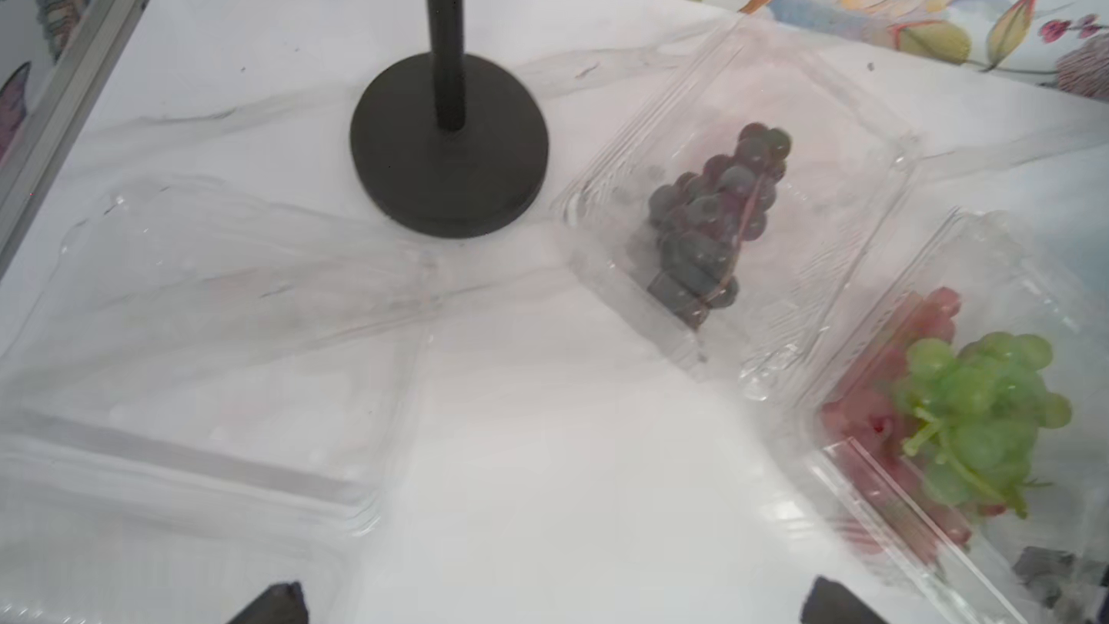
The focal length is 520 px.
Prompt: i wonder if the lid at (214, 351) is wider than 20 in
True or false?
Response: False.

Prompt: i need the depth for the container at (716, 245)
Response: 9.3 in.

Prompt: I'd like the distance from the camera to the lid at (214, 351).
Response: 9.8 in.

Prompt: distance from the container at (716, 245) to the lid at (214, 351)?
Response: 9.5 in.

